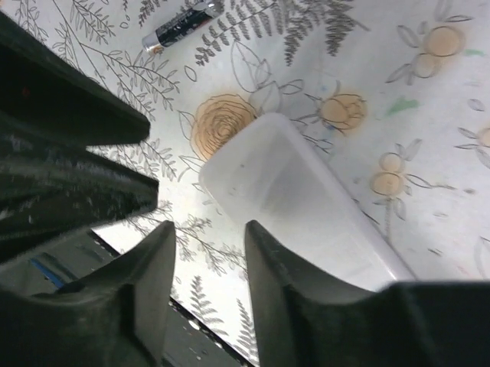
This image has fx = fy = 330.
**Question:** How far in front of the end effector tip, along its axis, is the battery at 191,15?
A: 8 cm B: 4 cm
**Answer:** A

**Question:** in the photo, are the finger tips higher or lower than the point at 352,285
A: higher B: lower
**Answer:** A

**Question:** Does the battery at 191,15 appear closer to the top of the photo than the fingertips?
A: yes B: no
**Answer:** A

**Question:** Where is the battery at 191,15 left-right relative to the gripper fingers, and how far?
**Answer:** Left 1 cm

